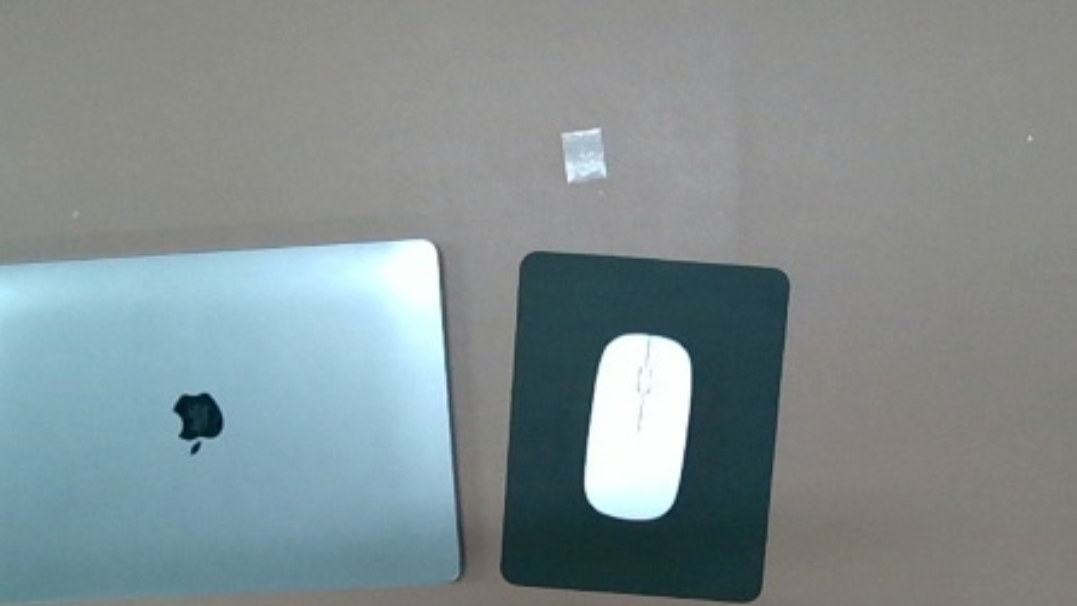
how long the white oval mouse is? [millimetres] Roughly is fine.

Estimated 115 mm.

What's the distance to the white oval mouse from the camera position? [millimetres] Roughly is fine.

It's 569 mm away.

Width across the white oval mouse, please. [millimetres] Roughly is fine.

60 mm wide.

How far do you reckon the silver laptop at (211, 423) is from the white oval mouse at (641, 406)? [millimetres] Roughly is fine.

I get 261 mm.

